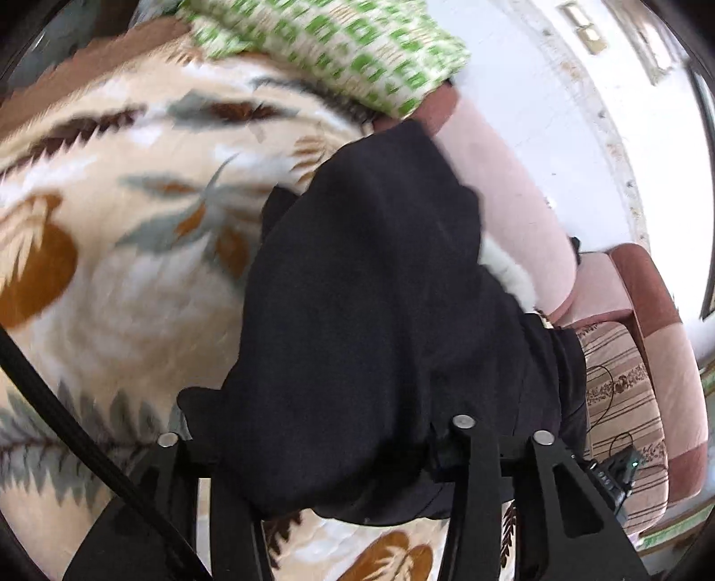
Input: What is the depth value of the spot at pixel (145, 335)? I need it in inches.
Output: 5.2 in
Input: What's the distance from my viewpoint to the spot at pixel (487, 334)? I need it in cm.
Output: 16.3 cm
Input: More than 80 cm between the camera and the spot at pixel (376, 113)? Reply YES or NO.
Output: NO
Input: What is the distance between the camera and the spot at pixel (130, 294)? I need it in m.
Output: 0.132 m
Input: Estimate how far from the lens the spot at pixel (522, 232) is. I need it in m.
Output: 0.535 m
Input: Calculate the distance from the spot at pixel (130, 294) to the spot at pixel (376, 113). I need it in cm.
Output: 47.7 cm
